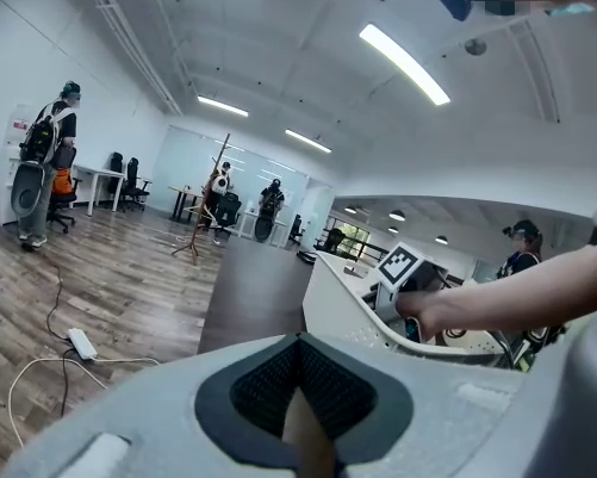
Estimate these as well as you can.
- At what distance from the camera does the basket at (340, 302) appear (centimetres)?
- 23 centimetres.
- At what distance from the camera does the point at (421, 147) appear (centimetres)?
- 294 centimetres.
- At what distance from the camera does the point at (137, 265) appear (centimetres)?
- 152 centimetres.
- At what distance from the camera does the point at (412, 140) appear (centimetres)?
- 313 centimetres.
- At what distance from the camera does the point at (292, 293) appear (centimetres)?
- 49 centimetres.
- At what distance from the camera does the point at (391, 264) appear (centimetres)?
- 26 centimetres.
